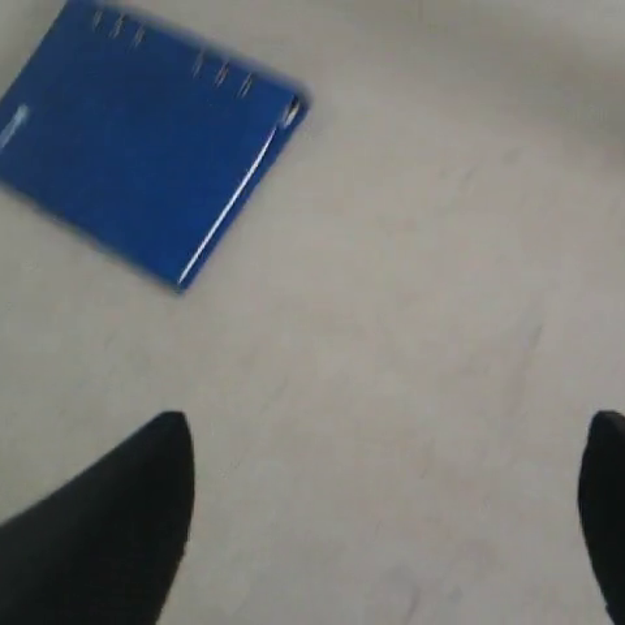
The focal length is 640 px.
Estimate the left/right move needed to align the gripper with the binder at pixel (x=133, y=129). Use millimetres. left 163 mm
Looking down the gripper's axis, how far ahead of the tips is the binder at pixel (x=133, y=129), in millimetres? approximately 325 mm
